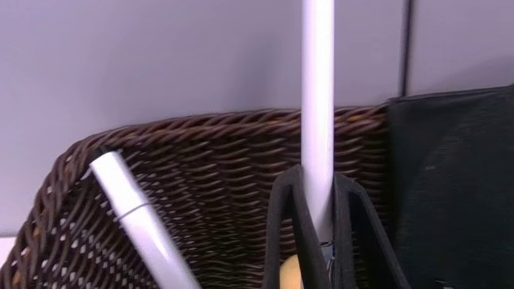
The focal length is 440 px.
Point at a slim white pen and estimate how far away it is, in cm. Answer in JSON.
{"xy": [138, 219], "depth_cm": 21.2}
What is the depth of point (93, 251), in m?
0.223
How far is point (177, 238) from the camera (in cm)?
27.7
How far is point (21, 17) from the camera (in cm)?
19.2
